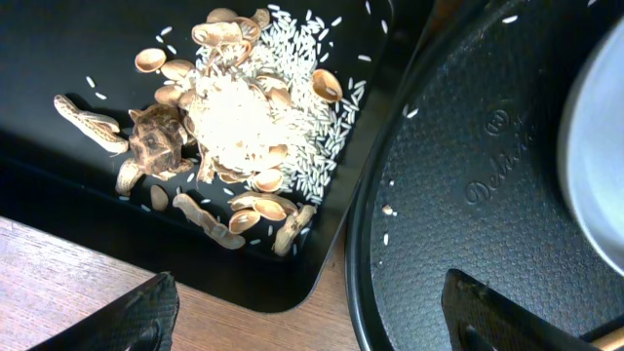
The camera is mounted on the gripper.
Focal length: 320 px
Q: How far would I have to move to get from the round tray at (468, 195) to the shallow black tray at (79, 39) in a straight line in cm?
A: approx 24 cm
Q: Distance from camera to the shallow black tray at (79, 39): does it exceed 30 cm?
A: No.
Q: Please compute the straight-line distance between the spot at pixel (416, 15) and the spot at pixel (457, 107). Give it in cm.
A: approx 5 cm
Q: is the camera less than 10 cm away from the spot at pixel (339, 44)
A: No.
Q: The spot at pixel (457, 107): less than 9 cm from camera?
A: No.
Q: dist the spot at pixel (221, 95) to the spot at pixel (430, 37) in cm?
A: Roughly 12 cm in a straight line.
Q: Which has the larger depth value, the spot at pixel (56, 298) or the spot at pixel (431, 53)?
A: I'd go with the spot at pixel (56, 298).
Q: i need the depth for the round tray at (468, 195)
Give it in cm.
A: Looks like 19 cm.
